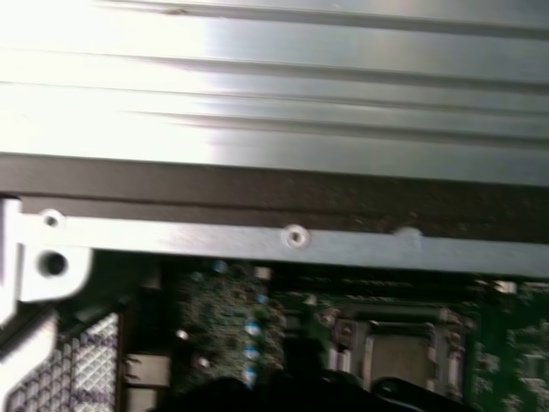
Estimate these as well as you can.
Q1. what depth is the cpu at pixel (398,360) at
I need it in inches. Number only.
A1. 8.3

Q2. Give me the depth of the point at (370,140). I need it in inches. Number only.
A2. 9.7

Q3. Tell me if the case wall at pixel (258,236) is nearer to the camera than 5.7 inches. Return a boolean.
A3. true

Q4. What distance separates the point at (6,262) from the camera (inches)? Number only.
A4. 2.8

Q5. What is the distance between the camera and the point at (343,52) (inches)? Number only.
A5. 9.5

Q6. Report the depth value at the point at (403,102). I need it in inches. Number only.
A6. 9.6

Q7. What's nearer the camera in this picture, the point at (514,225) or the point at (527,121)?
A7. point at (514,225)

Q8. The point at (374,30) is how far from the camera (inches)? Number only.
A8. 9.5

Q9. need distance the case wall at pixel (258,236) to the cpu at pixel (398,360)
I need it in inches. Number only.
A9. 7.3

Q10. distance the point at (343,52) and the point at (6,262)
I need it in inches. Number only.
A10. 9.3

